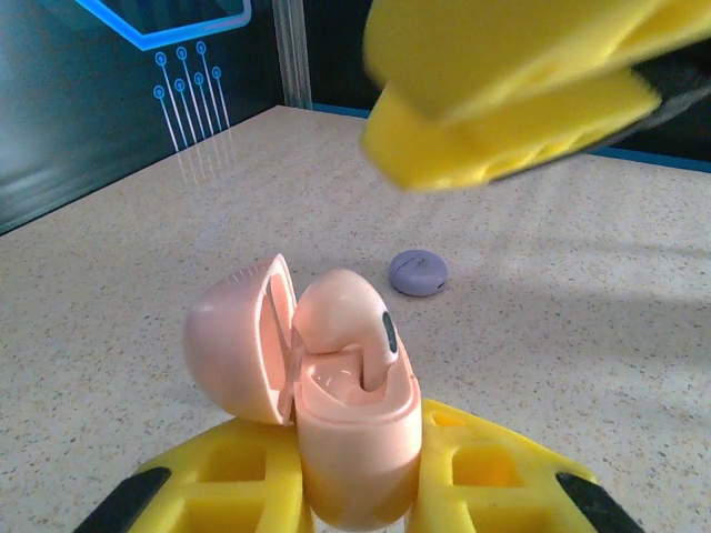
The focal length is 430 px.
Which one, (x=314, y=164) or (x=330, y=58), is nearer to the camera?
(x=314, y=164)

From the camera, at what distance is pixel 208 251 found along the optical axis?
43.2 centimetres

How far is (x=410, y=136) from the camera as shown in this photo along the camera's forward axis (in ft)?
0.283

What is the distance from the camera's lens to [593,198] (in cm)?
48.5

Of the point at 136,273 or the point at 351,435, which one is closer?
the point at 351,435

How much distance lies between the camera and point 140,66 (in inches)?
22.04

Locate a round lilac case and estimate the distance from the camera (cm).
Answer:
(417,273), 36.0 cm

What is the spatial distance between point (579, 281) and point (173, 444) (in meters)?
0.338

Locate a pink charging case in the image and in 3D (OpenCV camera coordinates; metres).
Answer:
[357, 433], at (0.000, 0.023, 0.059)

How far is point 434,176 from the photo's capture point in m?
0.087

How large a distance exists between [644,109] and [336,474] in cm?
9.2

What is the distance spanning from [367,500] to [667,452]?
269 mm

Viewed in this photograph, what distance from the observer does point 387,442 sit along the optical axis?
61 millimetres

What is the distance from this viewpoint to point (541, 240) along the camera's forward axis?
42.3 cm

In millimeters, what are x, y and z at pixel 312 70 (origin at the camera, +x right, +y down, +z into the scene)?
(-79, -360, 794)

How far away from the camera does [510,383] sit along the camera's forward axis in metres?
0.292

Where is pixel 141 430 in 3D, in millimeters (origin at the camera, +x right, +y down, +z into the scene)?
(-137, 105, 274)

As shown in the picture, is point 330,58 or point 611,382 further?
point 330,58

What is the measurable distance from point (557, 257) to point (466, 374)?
17.2cm
